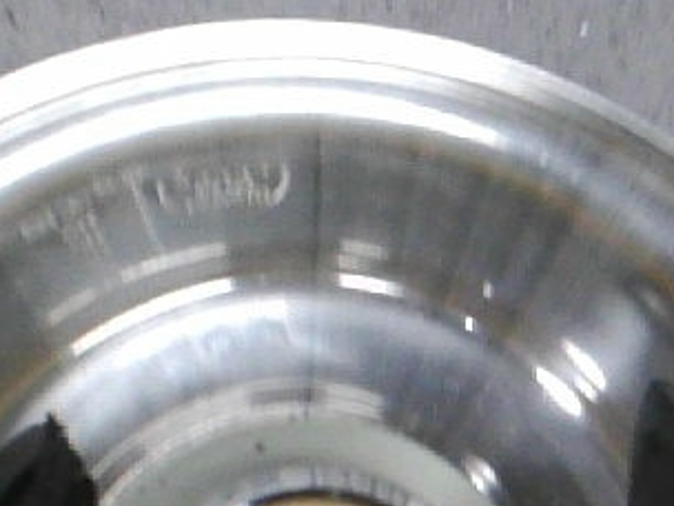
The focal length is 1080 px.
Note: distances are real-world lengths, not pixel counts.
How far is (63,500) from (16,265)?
116 mm

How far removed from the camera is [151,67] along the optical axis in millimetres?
209

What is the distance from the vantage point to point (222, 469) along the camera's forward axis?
138 mm

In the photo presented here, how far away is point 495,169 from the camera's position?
217 millimetres

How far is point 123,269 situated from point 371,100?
0.061 meters

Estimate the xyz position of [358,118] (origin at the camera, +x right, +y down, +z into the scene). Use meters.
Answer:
(0.004, -0.027, 0.217)

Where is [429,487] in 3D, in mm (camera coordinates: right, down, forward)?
(12, 30, 139)

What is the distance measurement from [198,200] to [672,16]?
230 mm

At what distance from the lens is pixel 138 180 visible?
21.5 cm

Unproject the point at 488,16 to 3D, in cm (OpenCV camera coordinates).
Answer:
(5.3, -8.3, 38.0)

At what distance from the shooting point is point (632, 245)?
212 mm

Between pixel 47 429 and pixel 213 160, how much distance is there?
0.378 feet

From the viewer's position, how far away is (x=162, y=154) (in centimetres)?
21.3

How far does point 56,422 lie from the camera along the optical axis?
0.109 m

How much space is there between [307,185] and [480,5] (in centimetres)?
18.5

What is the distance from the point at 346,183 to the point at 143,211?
0.135 ft

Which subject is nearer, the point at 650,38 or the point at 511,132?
the point at 511,132

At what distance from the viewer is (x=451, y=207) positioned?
0.222 meters

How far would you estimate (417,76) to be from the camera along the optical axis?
0.215 metres
